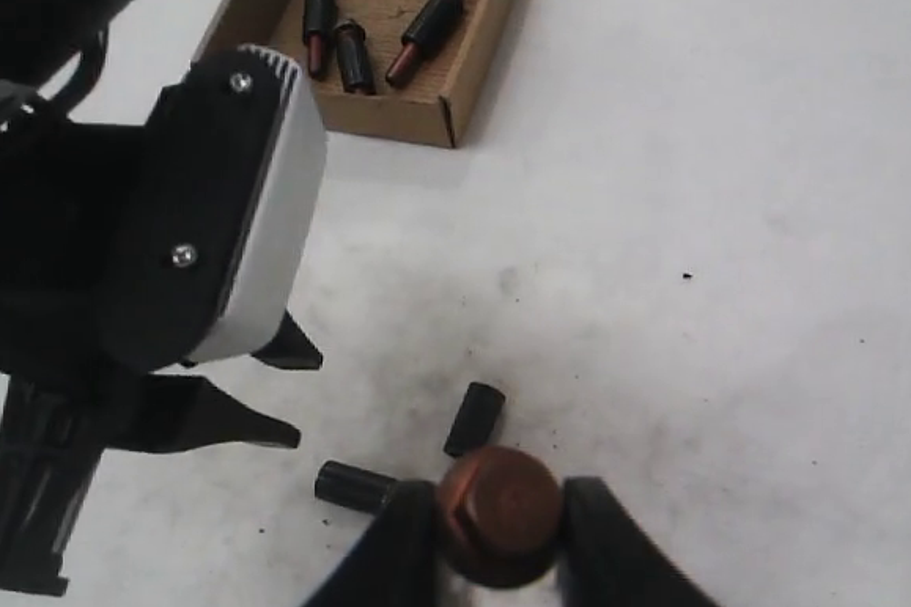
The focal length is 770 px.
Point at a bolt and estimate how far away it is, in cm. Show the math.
Pixel: (497, 518)
Opposite edges: (498, 445), (498, 587)
Size in pixels = 587 - 445 = 142 px
True size: about 1.9 cm
Distance = focal length * true size / size in pixels = 770 * 1.9 / 142 = 10.3 cm
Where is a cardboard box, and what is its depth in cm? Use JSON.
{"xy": [392, 110], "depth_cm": 40.7}
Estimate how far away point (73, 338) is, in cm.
19.9
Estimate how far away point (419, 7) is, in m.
0.473
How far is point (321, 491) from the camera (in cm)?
34.0
